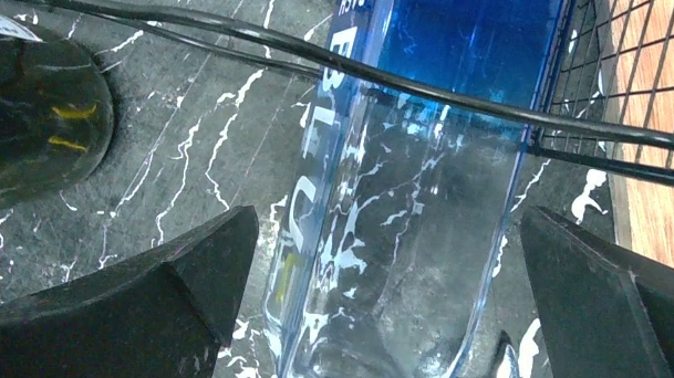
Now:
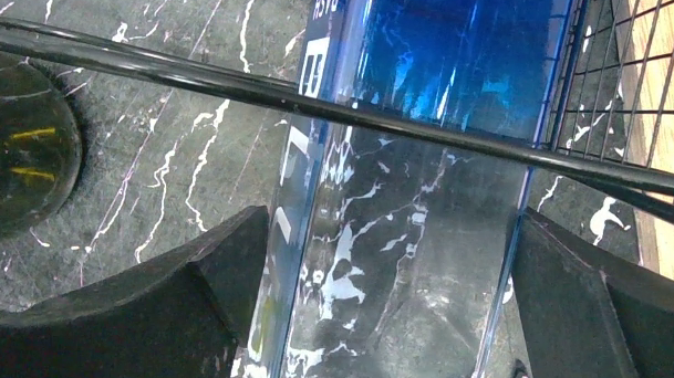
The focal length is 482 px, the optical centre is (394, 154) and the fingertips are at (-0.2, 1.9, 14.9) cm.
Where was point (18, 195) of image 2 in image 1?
[51, 157]
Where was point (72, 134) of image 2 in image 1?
[107, 106]
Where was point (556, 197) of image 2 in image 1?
[541, 182]
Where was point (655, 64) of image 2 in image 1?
[625, 56]
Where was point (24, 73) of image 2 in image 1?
[69, 47]
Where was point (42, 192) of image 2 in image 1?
[74, 157]
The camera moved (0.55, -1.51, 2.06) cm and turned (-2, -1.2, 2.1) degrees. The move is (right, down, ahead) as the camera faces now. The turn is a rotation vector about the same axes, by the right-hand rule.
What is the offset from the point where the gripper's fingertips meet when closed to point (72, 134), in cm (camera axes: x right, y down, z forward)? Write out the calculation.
Same point in image 1: (107, 106)
Lens distortion: small
With the camera's turn undone = (107, 106) rotated by (2, 1.2, -2.1) degrees = (118, 100)
Parallax in x = 118 - 72 = 46 px
Pixels from centre = 118 - 394 = -276 px
Depth = (focal length * move right - pixels from centre * move ahead) / parallax = (482 * 0.55 - (-276) * 2.06) / 46 = (265.1 - (-568.56)) / 46 = 833.66 / 46 = 18.1 cm
Right of the camera: about -12.3 cm
Down from the camera: about -0.8 cm
From the fingertips = (right, down, depth) - fingertips = (-12.3, -0.8, 18.1) - (-0.2, 1.9, 14.9) = (-12.1, -2.7, 3.2) cm
Would closing now pinch that exact spot? no
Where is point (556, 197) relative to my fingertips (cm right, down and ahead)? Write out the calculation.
Same point in image 1: (541, 182)
Lens distortion: small
With the camera's turn undone = (541, 182) rotated by (2, 1.2, -2.1) degrees = (553, 160)
Parallax in y = 160 - 197 = -37 px
Pixels from centre = 160 - 154 = 6 px
Depth = (focal length * move down - pixels from centre * move ahead) / parallax = (482 * (-1.51) - 6 * 2.06) / (-37) = (-727.82 - 12.36) / (-37) = -740.18 / (-37) = 20.0 cm
Right of the camera = (x - centre x) * depth / focal length = (556 - 394) * 20.0 / 482 = 6.7 cm
Down from the camera = (y - centre y) * depth / focal length = (197 - 154) * 20.0 / 482 = 1.8 cm
From the fingertips = (right, down, depth) - fingertips = (6.7, 1.8, 20.0) - (-0.2, 1.9, 14.9) = (6.9, -0.1, 5.1) cm
Would closing now pinch that exact spot? no
